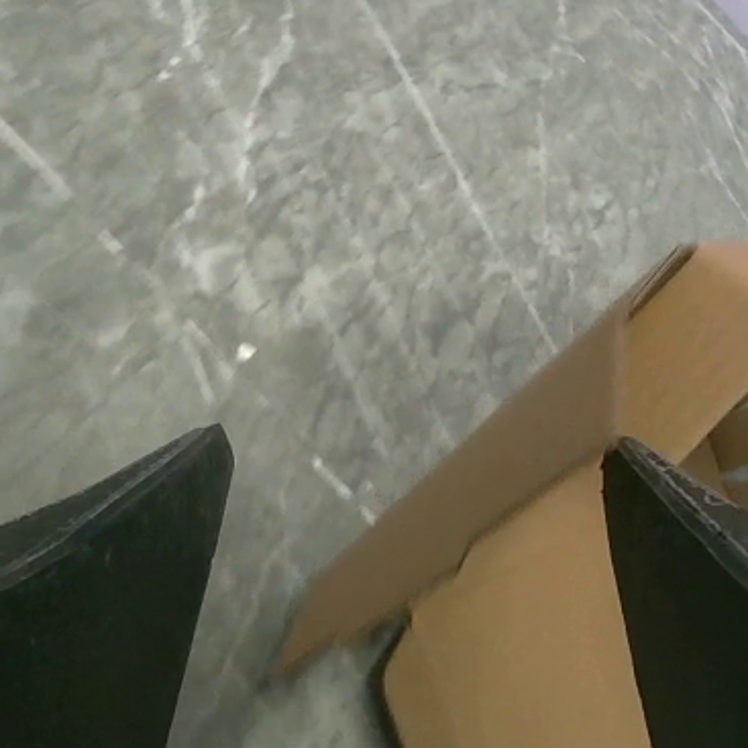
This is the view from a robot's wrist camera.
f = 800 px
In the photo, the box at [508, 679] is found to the right of the gripper.
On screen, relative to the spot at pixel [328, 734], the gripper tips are higher.
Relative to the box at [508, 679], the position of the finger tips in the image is higher.
